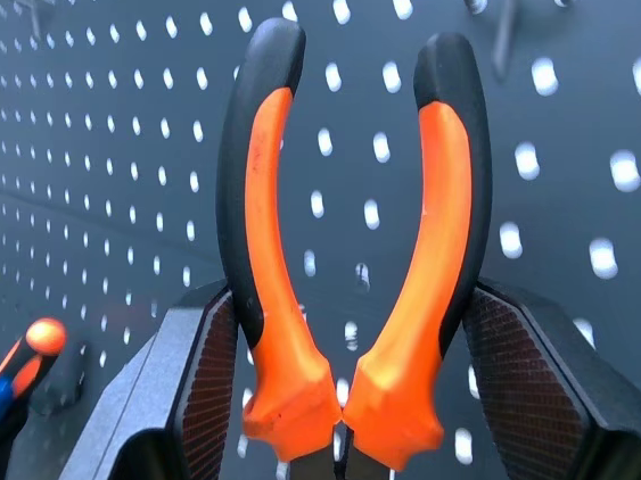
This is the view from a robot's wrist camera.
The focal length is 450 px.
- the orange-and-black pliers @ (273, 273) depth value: 85 mm.
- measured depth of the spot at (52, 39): 254 mm.
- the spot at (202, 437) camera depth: 67 mm.
